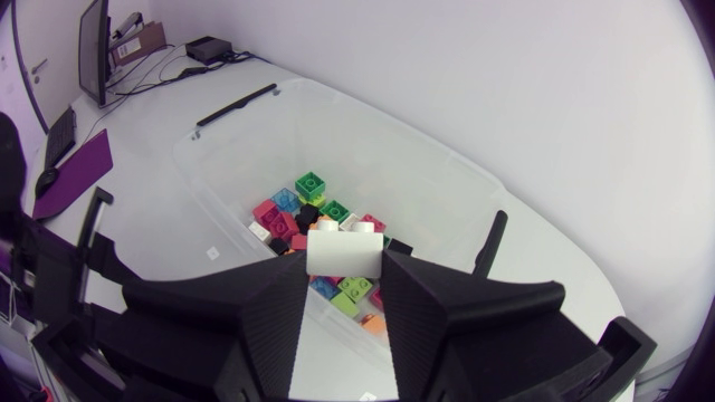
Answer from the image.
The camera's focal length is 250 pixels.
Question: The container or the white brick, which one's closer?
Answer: The white brick

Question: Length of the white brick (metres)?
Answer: 0.030 m

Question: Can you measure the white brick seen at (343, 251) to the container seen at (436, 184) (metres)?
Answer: 0.179 m

